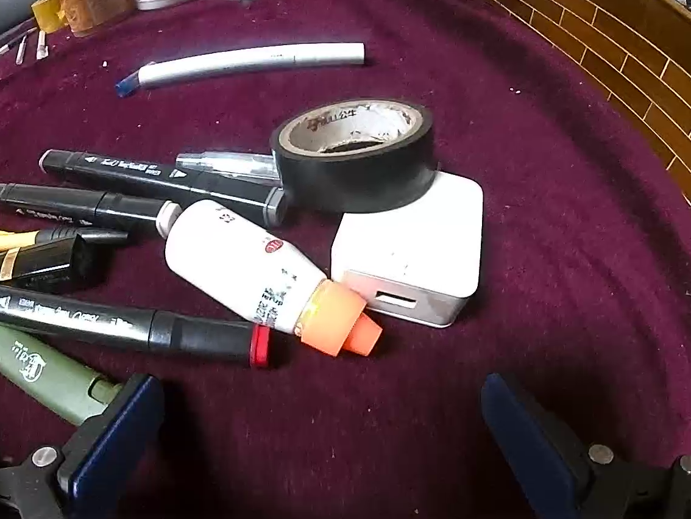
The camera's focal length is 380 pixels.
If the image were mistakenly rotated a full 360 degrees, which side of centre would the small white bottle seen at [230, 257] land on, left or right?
left
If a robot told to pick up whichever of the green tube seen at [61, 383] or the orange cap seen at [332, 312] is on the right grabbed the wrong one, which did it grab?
the green tube
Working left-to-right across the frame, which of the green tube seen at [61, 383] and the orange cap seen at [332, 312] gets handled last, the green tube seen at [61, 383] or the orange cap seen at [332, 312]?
the orange cap
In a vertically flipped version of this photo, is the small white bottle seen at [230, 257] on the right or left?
left
